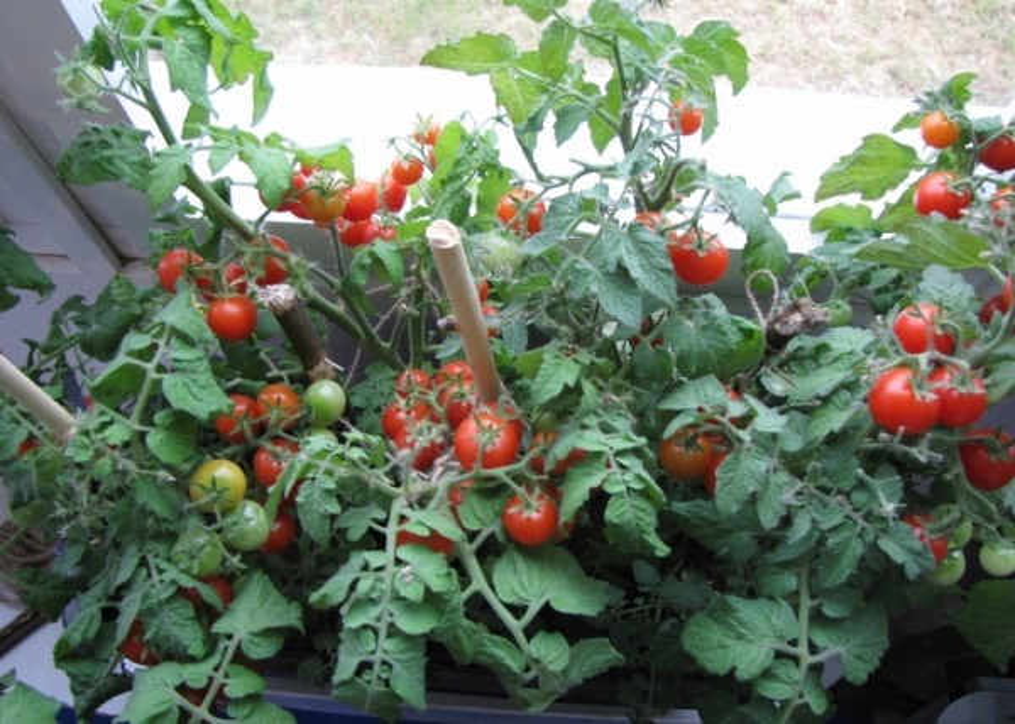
Input: Test: the red tomato at <902, 403> width greater than 15 mm?
Output: Yep
Input: Find the distance between the plant support stake at <464, 307> and the camera. Use mm.
Output: 612 mm
Input: In three-dimensional space, how far apart are the green leaf at <929, 246> and the serrated leaf at <740, 635>? Use mm.
Output: 188 mm
Input: Is the width of the serrated leaf at <740, 635> above 20 mm?
Output: Yep
Input: What does the plant support stake at <464, 307> measure across? Use mm.
Output: 11 mm
Input: What distance is there between the red tomato at <902, 403> and the plant support stake at <464, 307>? Use mm.
Output: 185 mm
